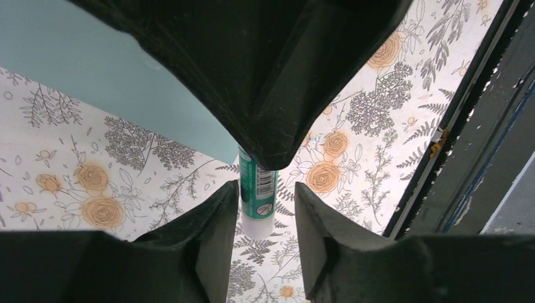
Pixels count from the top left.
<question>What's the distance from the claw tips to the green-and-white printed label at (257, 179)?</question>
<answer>About 2.3 cm from the green-and-white printed label at (257, 179).</answer>
